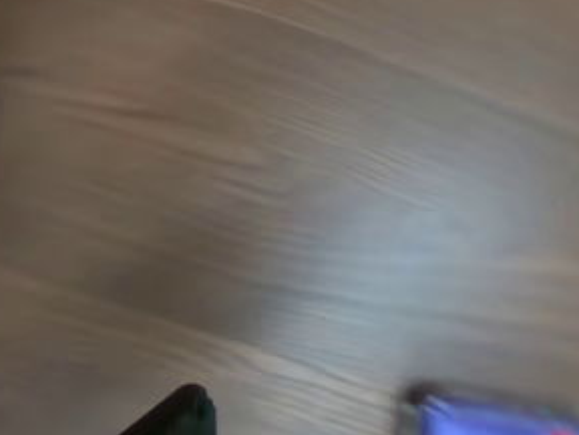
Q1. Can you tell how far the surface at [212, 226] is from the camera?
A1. 43.9 cm.

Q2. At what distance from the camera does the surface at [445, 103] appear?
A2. 44.9 cm.

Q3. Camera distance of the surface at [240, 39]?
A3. 44.6 cm.

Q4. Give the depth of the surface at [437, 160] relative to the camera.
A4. 44.7 cm.

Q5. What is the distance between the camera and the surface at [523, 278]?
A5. 44.5 cm.

